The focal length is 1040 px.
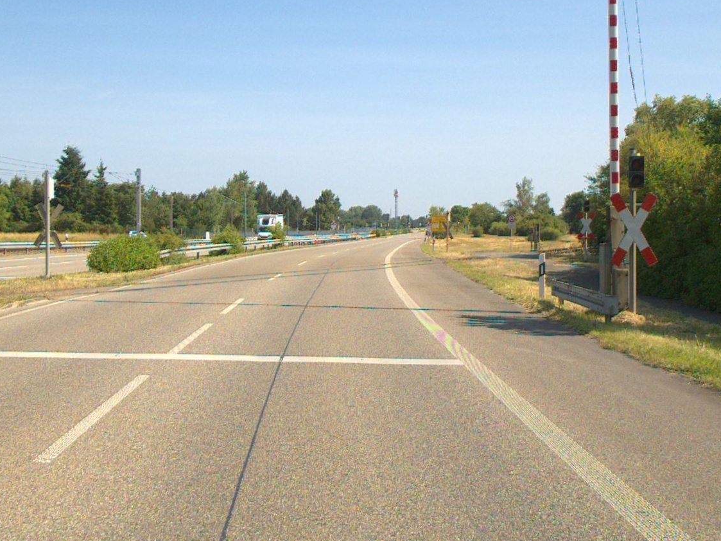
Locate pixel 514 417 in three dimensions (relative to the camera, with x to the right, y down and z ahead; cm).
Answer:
(131, 118, 891)

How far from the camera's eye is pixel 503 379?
11.0 metres

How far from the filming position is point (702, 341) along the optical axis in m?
15.7

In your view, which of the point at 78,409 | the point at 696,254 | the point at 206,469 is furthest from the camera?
the point at 696,254

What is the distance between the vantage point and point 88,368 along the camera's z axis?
37.1 ft

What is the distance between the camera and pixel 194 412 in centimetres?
879

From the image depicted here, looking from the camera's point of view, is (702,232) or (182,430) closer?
(182,430)

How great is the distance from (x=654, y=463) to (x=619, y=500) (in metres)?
1.12

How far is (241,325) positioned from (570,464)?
9.92m

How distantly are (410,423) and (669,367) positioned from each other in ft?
16.3

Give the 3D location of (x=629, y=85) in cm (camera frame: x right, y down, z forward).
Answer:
(498, -327, 1927)

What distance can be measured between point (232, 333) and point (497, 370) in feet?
16.1

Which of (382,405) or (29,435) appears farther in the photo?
(382,405)

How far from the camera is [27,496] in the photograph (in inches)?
235

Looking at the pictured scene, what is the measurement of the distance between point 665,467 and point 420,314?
39.3ft

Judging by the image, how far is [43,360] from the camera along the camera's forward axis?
470 inches

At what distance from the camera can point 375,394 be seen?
9888mm

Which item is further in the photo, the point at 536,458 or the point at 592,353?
the point at 592,353

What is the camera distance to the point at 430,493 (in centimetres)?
613

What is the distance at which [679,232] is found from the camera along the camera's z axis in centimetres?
2924

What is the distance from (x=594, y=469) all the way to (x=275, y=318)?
37.0 ft

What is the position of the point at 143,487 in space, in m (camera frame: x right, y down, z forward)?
(-1.30, 1.24, 6.22)

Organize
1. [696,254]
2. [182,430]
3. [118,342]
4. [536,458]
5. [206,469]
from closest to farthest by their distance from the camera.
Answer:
[206,469], [536,458], [182,430], [118,342], [696,254]
